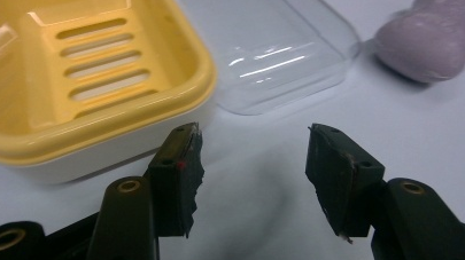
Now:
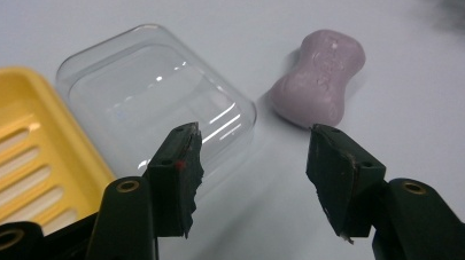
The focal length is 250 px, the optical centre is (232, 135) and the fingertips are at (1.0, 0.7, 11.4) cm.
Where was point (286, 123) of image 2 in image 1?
[387, 71]
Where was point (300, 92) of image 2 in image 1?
[418, 30]
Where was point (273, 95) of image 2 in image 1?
[382, 31]
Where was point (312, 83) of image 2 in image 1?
[436, 23]
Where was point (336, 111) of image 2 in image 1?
[462, 57]
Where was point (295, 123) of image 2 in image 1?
[400, 71]
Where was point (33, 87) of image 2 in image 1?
out of view
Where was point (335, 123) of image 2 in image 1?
[457, 71]
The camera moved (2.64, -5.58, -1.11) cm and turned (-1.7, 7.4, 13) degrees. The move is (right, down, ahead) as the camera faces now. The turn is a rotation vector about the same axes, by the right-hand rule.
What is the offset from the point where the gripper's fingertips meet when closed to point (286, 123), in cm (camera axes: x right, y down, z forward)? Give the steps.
In image 1: (387, 71)
Lens distortion: small
Corrected for the turn = (387, 71) rotated by (1.7, -7.4, -13) degrees = (329, 39)
Disparity in y = 39 − 123 = -84 px
Pixels from centre = 39 − 135 = -96 px
Depth = (focal length × move down − pixels from centre × move ahead) / disparity = (250 × (-5.58) − (-96) × (-1.11)) / (-84) = (-1395 − 106.56) / (-84) = -1501.56 / (-84) = 17.9 cm
Right of the camera = (x − centre x) × depth / focal length = (286 − 232) × 17.9 / 250 = 3.9 cm
Down from the camera = (y − centre y) × depth / focal length = (123 − 135) × 17.9 / 250 = -0.9 cm
From the fingertips = (right, down, depth) − fingertips = (3.9, -0.9, 17.9) − (1.0, 0.7, 11.4) = (2.9, -1.6, 6.5) cm
If I closed now, would that point be between the fingertips? no
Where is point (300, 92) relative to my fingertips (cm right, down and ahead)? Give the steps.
In image 1: (418, 30)
Lens distortion: small
Corrected for the turn = (418, 30) rotated by (1.7, -7.4, -13) degrees = (348, -4)
Disparity in y = -4 − 92 = -96 px
Pixels from centre = -4 − 135 = -139 px
Depth = (focal length × move down − pixels from centre × move ahead) / disparity = (250 × (-5.58) − (-139) × (-1.11)) / (-96) = (-1395 − 154.29) / (-96) = -1549.29 / (-96) = 16.1 cm
Right of the camera = (x − centre x) × depth / focal length = (300 − 232) × 16.1 / 250 = 4.4 cm
Down from the camera = (y − centre y) × depth / focal length = (92 − 135) × 16.1 / 250 = -2.8 cm
From the fingertips = (right, down, depth) − fingertips = (4.4, -2.8, 16.1) − (1.0, 0.7, 11.4) = (3.4, -3.5, 4.7) cm
If I closed now, would that point be between the fingertips? no
